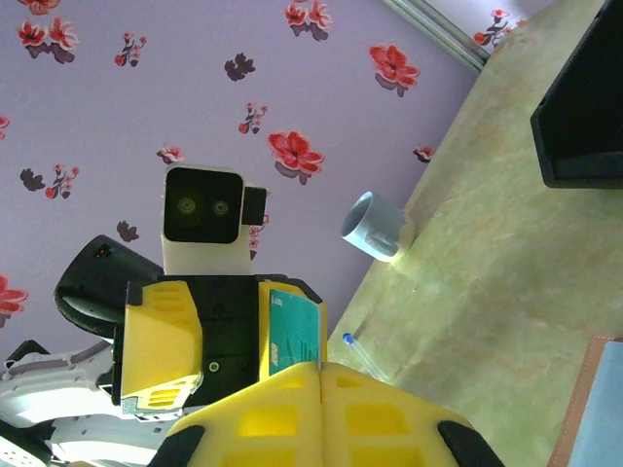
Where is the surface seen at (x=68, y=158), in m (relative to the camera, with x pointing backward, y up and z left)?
(-0.663, 0.134, 0.434)

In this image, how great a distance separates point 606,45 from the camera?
1.100 ft

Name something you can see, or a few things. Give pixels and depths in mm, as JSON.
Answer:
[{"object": "holder", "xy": [592, 131], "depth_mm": 343}, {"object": "card", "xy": [294, 332], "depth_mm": 146}]

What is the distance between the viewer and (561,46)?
517 mm

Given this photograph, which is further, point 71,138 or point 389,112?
point 389,112

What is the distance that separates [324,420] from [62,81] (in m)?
0.797

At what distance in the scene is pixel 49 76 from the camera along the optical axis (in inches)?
25.64

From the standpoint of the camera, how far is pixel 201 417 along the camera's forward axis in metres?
0.066

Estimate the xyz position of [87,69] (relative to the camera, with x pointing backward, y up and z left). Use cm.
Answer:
(-66.4, 29.2, 40.2)

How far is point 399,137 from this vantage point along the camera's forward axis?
2.583 feet

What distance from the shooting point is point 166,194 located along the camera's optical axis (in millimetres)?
198

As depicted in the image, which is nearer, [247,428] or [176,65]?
[247,428]

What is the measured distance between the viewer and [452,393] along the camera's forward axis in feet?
1.176

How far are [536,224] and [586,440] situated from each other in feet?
0.690

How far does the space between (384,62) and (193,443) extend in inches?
32.69

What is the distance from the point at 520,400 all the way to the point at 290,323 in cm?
24.1

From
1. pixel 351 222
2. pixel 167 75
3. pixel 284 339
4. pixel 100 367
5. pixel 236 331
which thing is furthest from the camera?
pixel 167 75

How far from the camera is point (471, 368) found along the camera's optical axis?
0.354 meters
